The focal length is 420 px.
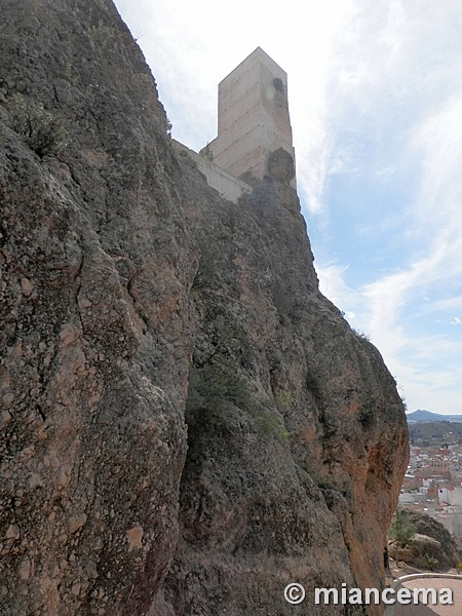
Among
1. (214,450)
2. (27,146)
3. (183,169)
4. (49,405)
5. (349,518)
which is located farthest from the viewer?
(183,169)

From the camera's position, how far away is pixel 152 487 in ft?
12.1

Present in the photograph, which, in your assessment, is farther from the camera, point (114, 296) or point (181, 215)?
point (181, 215)

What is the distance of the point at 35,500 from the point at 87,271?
1.89 m

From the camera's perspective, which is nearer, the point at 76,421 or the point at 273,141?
the point at 76,421

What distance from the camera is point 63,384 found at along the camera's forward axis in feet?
11.1

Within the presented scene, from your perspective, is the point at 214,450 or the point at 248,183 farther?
the point at 248,183

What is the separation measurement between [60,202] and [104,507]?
2635 mm

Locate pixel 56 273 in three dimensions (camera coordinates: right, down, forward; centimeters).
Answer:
(-148, -29, 362)

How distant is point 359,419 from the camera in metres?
10.2

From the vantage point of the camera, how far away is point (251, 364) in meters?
7.56

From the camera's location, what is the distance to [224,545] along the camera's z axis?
514 centimetres

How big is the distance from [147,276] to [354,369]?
7173 mm

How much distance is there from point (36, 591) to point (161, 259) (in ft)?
11.5

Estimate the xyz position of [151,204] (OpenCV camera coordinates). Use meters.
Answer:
(-1.05, -1.36, 5.61)

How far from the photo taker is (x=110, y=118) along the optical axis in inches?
224

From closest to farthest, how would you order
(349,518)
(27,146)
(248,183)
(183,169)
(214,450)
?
(27,146) → (214,450) → (349,518) → (183,169) → (248,183)

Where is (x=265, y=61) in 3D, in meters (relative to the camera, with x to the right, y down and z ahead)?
(1.28, -9.19, 15.77)

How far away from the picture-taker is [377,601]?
8297mm

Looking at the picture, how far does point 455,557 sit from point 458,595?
27.6 ft

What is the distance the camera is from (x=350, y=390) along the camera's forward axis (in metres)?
10.2

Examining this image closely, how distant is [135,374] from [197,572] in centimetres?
256

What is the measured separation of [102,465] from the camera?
3438 millimetres
